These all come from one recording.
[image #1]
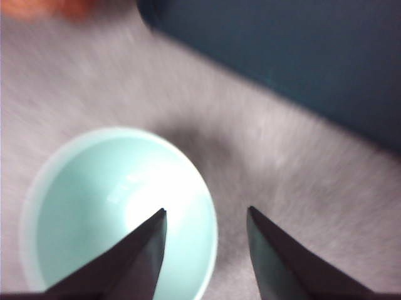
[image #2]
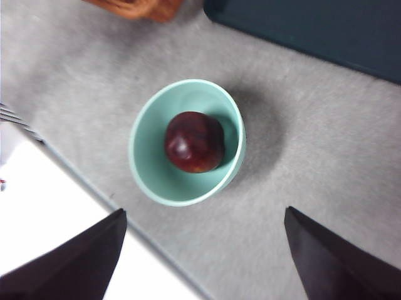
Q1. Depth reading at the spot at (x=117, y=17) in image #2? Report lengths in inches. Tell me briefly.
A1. About 16.5 inches.

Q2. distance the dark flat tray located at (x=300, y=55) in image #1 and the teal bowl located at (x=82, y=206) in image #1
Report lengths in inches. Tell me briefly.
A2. They're about 7.5 inches apart.

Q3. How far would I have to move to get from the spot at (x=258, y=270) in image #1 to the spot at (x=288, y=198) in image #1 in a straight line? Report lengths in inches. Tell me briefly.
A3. Close to 4.0 inches.

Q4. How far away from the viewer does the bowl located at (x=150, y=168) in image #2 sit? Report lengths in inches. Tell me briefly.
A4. 11.3 inches.

